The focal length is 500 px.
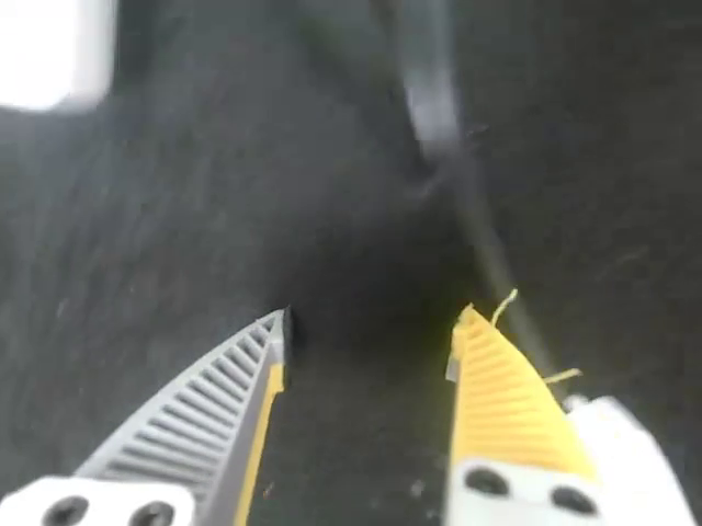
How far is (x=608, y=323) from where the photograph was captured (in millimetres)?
124

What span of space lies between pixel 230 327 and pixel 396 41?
72mm

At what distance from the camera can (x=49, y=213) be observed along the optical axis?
0.344 feet

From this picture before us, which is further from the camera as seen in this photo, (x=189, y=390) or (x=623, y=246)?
(x=623, y=246)

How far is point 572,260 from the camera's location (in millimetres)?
117

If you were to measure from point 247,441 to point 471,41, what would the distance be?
0.09 m

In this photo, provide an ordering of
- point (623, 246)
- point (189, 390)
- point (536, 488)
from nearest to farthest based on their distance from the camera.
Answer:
point (536, 488), point (189, 390), point (623, 246)

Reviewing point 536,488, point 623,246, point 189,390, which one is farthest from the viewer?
point 623,246

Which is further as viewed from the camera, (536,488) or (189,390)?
(189,390)

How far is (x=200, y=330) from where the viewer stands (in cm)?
11.7

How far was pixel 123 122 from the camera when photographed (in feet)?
0.33

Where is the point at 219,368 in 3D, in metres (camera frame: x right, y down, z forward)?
(-0.024, 0.023, 0.103)

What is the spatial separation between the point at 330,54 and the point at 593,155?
6.1 centimetres

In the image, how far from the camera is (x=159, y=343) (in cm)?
11.8

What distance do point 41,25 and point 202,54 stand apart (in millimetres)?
27

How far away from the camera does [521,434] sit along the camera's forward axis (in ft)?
0.28

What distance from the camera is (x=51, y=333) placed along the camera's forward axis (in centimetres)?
11.5

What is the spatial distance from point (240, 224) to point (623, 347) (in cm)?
10.0

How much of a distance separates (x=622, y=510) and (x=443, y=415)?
0.208ft

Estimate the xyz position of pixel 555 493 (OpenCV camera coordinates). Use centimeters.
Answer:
(3.2, 3.5, 7.3)

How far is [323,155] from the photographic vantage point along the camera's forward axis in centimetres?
10.4

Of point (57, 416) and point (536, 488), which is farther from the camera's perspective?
point (57, 416)

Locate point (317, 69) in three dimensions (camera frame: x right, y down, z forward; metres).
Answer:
(-0.004, -0.037, 0.099)
